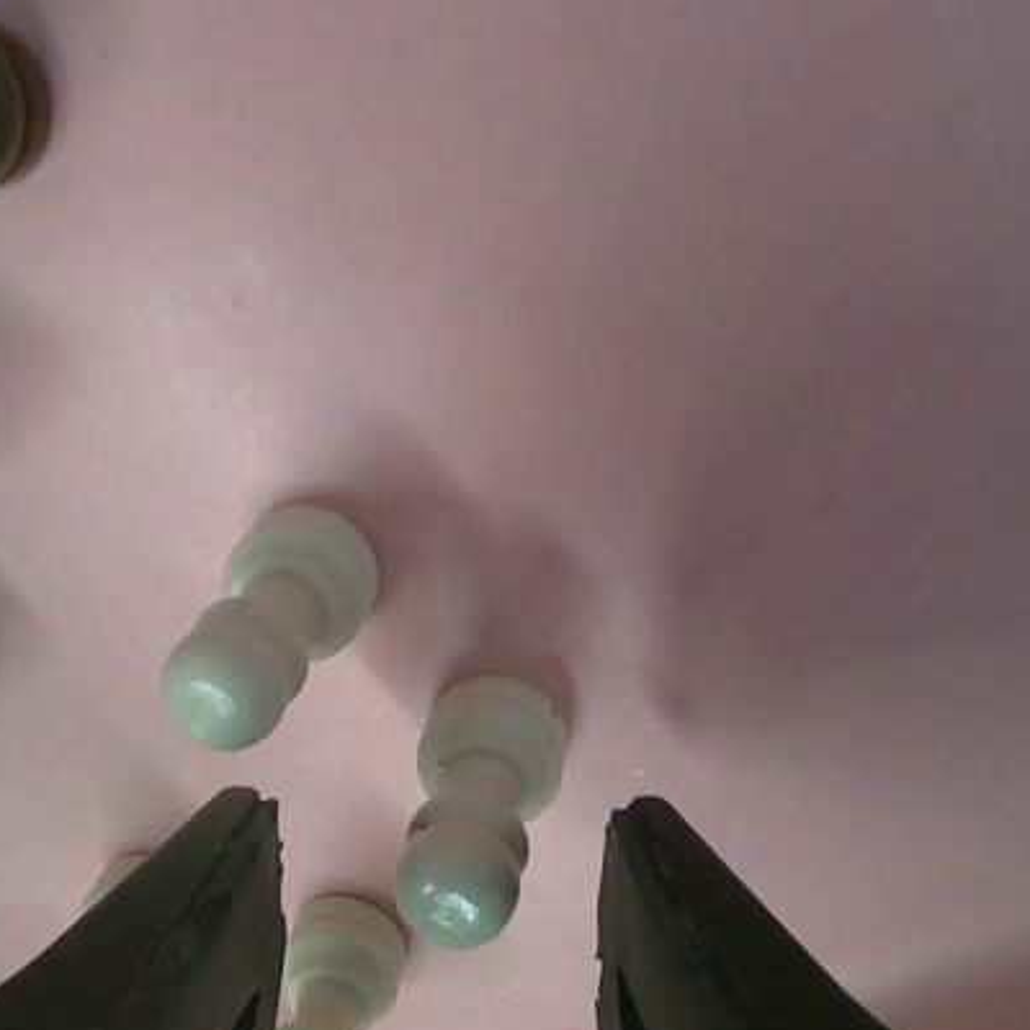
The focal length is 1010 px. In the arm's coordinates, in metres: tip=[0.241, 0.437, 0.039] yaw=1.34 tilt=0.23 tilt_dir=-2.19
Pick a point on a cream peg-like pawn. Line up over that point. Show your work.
Cream peg-like pawn: pixel (302, 575)
Where the gripper would land: (450, 847)
Gap right in the image ≈ -0.017 m
Gap up in the image ≈ 0.023 m
Image right, in the arm's axes = (cos(yaw), sin(yaw)) = (cos(1.34), sin(1.34)) = (0.229, 0.973)
Image up, in the arm's axes = (-sin(yaw), cos(yaw)) = (-0.973, 0.229)
Move = gap right × image right + gap up × image up = -0.017 × (0.229, 0.973) + 0.023 × (-0.973, 0.229) = (-0.026, -0.011) m
New position = tip + move = (0.241, 0.437) + (-0.026, -0.011) = (0.215, 0.426) m
Length of the move = √((-0.026)² + (-0.011)²) = 0.028 m
Lined up to begin with (within 0.02 m)? 0.028 ≥ 0.02, so no
